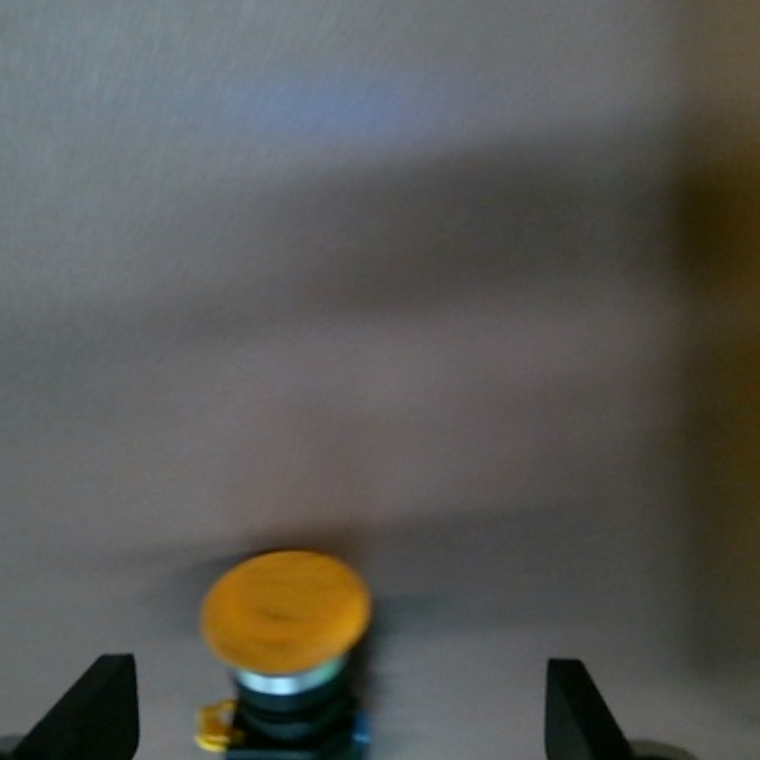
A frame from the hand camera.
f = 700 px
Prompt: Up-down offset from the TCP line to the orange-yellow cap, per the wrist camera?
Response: up 0.017 m

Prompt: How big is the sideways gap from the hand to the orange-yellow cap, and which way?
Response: left 0.015 m

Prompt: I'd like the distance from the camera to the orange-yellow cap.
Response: 0.157 m

